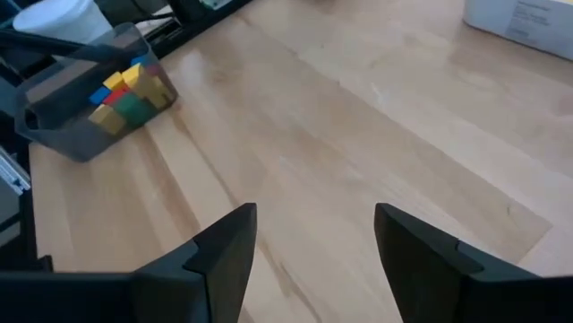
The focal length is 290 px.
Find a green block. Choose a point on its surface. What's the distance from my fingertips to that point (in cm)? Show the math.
Where the fingertips would meet: pixel (315, 213), depth: about 10.9 cm
Green block: pixel (134, 108), depth: about 41.5 cm
Ahead = object depth - fingertip depth = 41.5 - 10.9 = 30.6 cm
Right of the fingertips: about -23.0 cm
Down from the fingertips: about -9.8 cm
Straight-line distance = sqrt(ahead^2 + right^2 + down^2) = sqrt(30.6^2 + (-23.0)^2 + (-9.8)^2) = 39.5 cm
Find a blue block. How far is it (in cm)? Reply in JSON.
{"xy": [100, 94], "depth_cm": 44.5}
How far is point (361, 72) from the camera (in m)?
0.373
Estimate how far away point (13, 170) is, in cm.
42.1
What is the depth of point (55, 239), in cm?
35.5
